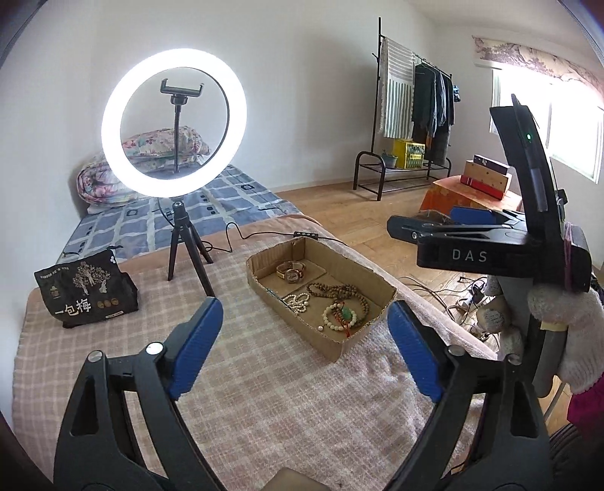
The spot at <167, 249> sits 0.58 meters from the camera.
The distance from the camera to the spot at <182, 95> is 0.27 meters.
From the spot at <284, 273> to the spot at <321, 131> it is 1.77 meters.
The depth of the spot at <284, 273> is 0.48 meters.
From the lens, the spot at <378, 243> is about 1.29 meters away.
